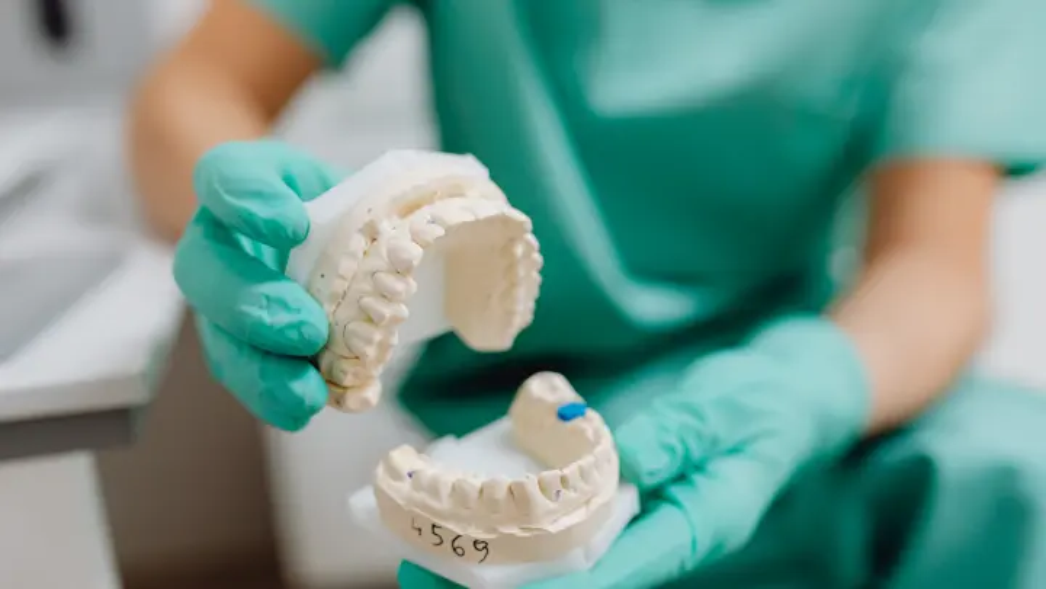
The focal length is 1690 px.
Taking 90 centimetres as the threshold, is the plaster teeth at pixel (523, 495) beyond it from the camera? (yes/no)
No

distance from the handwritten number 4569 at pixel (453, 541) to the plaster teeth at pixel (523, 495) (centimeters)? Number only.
2.4

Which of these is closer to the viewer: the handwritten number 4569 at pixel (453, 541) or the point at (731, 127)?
handwritten number 4569 at pixel (453, 541)

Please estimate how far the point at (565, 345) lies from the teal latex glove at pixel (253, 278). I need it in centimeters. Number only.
19.2

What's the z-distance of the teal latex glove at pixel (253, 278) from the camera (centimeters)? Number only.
47.7

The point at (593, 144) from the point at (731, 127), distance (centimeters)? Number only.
5.2

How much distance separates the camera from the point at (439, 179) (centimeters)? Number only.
47.3

